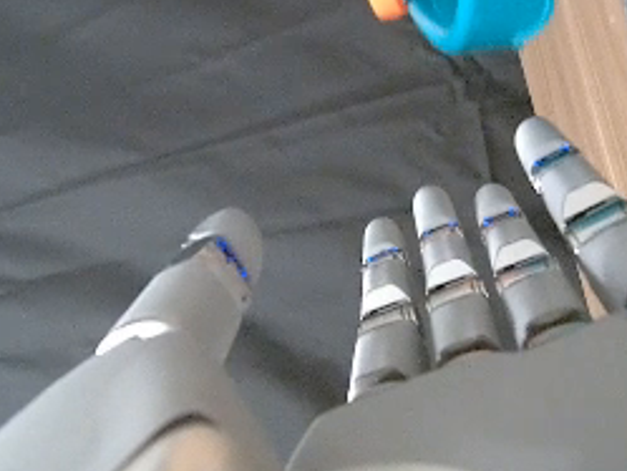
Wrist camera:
distance from the spot at pixel (444,127) to the spot at pixel (446,41) (cm)? Leave out the unit.
Answer:
39.5
distance from the spot at pixel (16,139) to the spot at pixel (242,157) (cm)? Leave out the unit.
Answer:
28.1
distance from the spot at pixel (26,16) to the spot at pixel (303,59) (cm)? Leave out the unit.
Answer:
34.0
